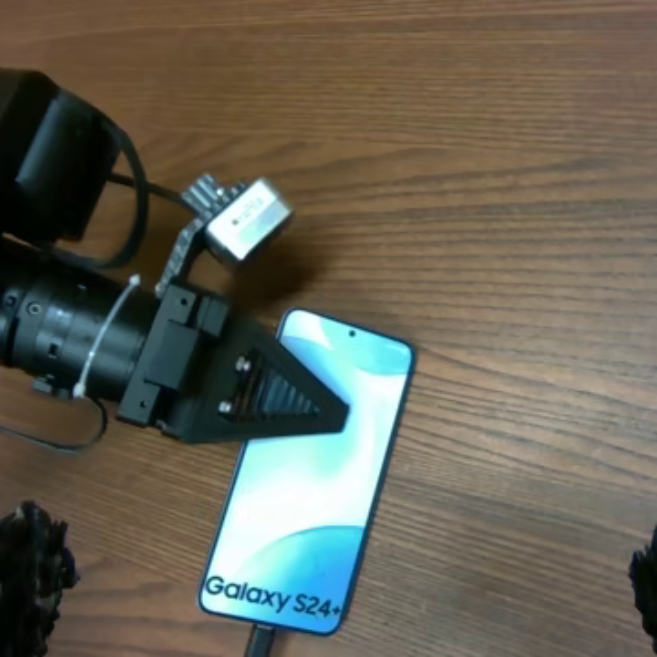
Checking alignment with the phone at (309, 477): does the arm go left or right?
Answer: left
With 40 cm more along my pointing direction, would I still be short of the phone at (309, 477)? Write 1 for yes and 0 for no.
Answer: 0
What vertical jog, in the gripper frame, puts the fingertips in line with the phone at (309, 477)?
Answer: down by 13.1 cm
